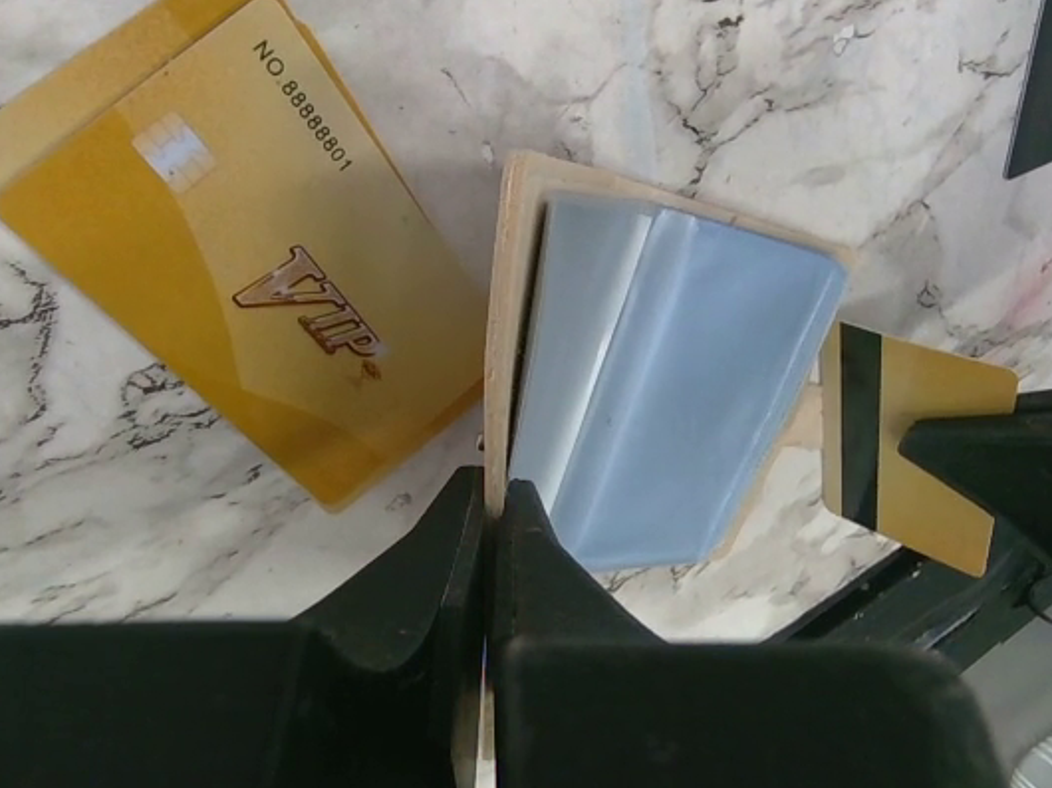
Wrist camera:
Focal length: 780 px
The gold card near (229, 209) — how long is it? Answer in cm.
8.8 centimeters.
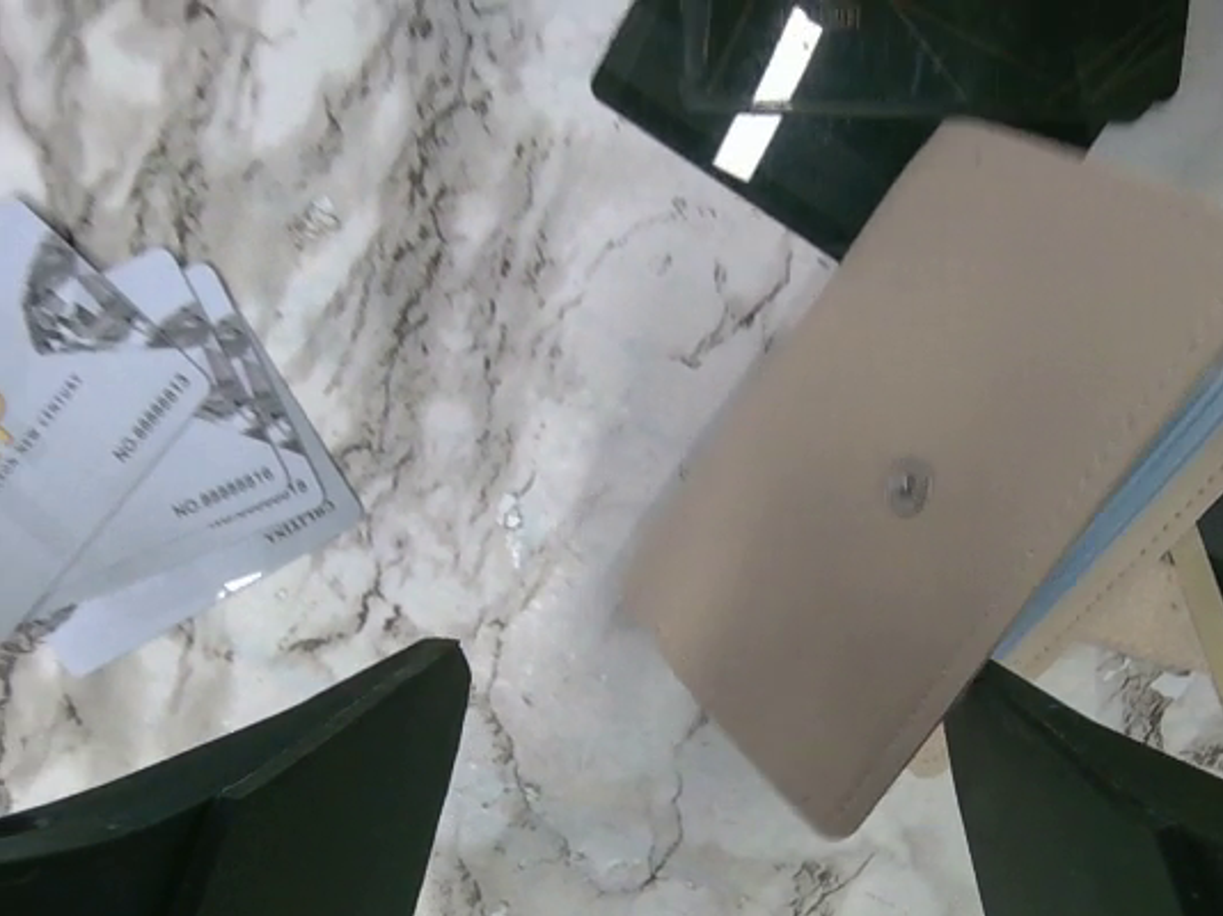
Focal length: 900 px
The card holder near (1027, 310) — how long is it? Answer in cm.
10.5 centimeters.
